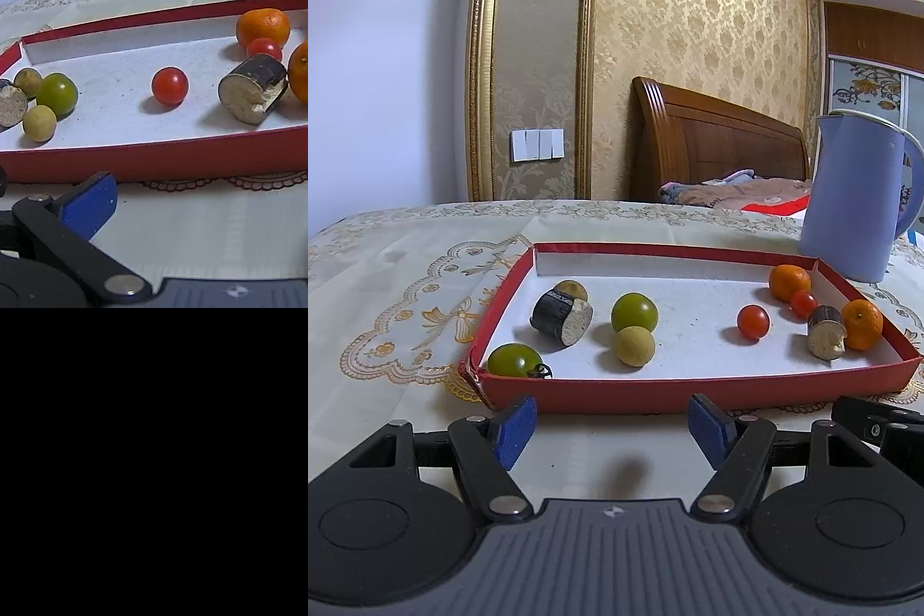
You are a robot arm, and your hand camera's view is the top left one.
distance camera the point at [59, 259]
(A) 14 centimetres
(B) 28 centimetres
(C) 55 centimetres
(D) 7 centimetres
Answer: D
Measured from the camera, is the point at [73, 138] farther than the point at [219, 168]?
(A) No
(B) Yes
Answer: B
The point at [197, 225] is how far from the camera?
(A) 19 centimetres
(B) 13 centimetres
(C) 9 centimetres
(D) 27 centimetres
Answer: A
Which is closer: the point at [267, 112], the point at [79, 222]?
(A) the point at [79, 222]
(B) the point at [267, 112]
Answer: A
Can you tell how far the point at [157, 189] is from the camera?
(A) 21 centimetres
(B) 39 centimetres
Answer: A
